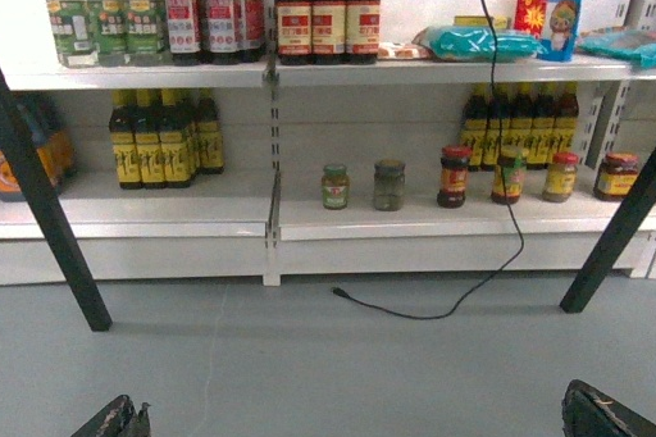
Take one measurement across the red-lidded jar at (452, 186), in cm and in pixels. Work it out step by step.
Real span: about 14.3 cm
Endpoints: (449, 208), (458, 146)
Apparent span = sqrt((458 - 449)^2 + (208 - 146)^2) = 63 px
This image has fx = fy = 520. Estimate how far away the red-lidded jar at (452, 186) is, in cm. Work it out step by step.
Depth = focal length * real span / apparent span = 520 * 14.3 / 63 = 118.0 cm
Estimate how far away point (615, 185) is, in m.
1.212
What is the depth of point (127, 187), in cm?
134.5
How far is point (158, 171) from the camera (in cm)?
131.5
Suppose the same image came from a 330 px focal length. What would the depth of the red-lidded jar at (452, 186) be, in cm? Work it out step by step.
Depth = focal length * real span / apparent span = 330 * 14.3 / 63 = 74.9 cm
